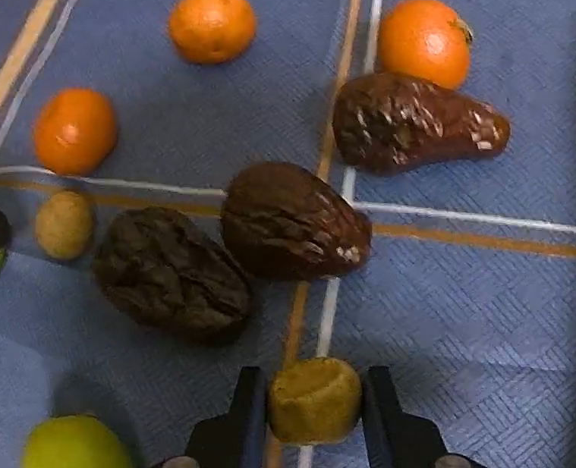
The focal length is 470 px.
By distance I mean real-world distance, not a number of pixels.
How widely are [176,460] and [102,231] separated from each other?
11.8cm

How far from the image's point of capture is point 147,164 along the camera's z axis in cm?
17.9

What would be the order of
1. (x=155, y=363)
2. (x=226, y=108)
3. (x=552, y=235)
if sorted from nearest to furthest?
(x=552, y=235) < (x=155, y=363) < (x=226, y=108)

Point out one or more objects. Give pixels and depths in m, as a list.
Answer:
- small tan fruit (313, 400): 0.105 m

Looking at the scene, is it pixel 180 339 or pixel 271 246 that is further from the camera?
pixel 180 339

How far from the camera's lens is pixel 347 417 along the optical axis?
0.11 m

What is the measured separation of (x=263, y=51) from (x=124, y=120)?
0.07 metres

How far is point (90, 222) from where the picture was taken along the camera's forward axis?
17.1 cm

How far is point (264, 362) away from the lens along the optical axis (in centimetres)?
13.6

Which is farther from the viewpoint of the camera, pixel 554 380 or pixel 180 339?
pixel 180 339

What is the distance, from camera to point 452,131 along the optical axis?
12.7 cm

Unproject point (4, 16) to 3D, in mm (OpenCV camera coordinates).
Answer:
(-229, -178, 295)

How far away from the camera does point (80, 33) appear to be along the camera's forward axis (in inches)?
9.30

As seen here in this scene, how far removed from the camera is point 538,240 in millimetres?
126

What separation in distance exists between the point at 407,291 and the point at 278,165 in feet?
0.17

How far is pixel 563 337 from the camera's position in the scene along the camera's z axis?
0.11m

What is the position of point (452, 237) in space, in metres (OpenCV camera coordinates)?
(0.050, 0.001, 0.134)

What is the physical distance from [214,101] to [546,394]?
0.16m
